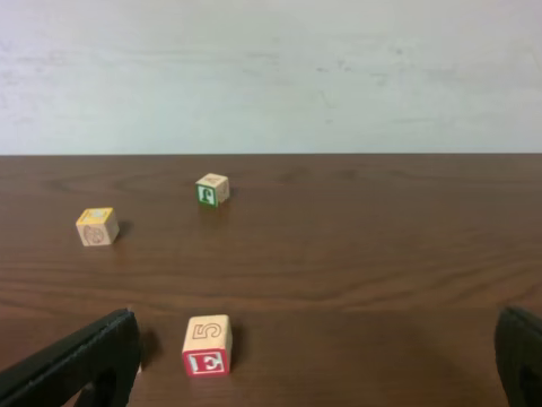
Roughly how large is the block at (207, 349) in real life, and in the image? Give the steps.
Actual size ≈ 4.1 cm
Opposite edges: (207, 317), (207, 375)
Size in the image = 375 - 317 = 58 px
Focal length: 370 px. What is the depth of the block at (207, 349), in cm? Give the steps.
Depth = focal length * actual size / size in the image = 370 * 4.1 / 58 = 26.2 cm
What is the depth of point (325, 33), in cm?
55.4
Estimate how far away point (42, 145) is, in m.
0.626
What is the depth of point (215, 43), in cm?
55.6
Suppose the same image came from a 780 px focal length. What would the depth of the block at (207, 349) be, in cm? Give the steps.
Depth = focal length * actual size / size in the image = 780 * 4.1 / 58 = 55.1 cm
